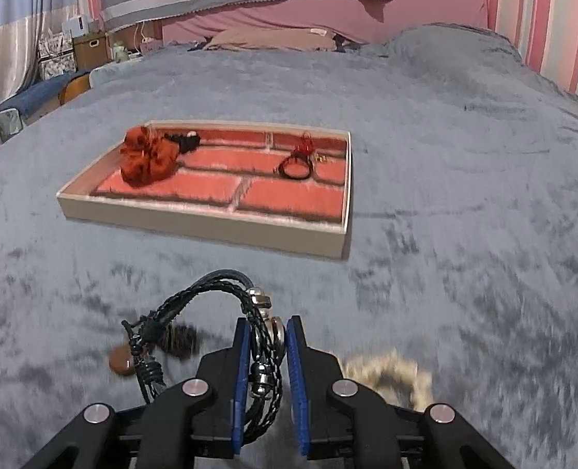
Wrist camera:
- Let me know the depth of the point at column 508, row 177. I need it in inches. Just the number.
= 16.3
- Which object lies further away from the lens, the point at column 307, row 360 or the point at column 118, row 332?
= point at column 118, row 332
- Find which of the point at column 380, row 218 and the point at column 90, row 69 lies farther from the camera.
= point at column 90, row 69
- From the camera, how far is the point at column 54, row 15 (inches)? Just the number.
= 54.0
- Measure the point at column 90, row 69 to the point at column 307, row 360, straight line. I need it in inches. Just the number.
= 92.3
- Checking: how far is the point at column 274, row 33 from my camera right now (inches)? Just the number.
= 58.4
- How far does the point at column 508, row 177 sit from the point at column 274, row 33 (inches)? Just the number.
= 59.6
